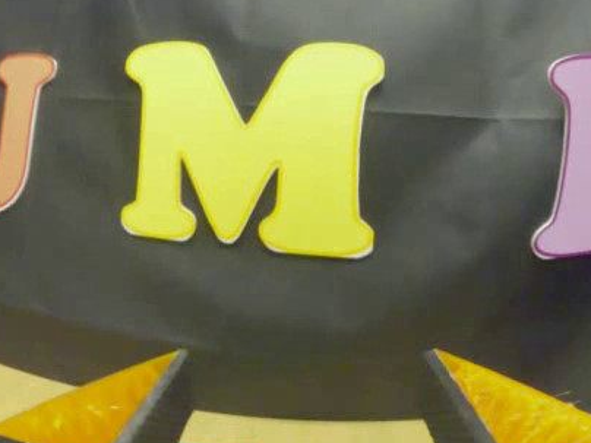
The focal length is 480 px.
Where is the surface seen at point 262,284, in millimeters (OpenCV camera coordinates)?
(-44, 97, 623)

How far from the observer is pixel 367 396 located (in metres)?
0.681

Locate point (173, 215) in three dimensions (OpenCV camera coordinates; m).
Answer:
(-0.165, -0.006, 0.620)

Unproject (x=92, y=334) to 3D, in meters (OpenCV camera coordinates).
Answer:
(-0.310, 0.206, 0.659)

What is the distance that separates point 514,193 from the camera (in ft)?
1.840

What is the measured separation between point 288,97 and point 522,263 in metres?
0.404

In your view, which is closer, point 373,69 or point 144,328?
point 373,69

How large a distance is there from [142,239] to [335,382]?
366mm

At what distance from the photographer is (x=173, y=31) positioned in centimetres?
59.6

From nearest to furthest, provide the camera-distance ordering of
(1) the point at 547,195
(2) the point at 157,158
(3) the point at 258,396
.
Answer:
1. (1) the point at 547,195
2. (2) the point at 157,158
3. (3) the point at 258,396

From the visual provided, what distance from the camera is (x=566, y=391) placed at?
25.50 inches

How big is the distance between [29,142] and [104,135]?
13.4 centimetres

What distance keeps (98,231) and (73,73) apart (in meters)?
0.269

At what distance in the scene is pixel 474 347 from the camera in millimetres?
635

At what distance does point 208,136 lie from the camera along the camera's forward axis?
60.3cm

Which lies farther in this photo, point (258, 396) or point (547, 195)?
point (258, 396)

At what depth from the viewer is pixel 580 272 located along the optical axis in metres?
0.580

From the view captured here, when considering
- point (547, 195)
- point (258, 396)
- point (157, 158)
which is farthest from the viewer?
point (258, 396)

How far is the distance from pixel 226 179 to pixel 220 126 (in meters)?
0.079

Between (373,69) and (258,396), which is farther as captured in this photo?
(258,396)

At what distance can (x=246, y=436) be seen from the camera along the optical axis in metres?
0.674

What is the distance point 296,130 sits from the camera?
59.0cm

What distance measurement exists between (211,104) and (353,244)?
0.281 meters
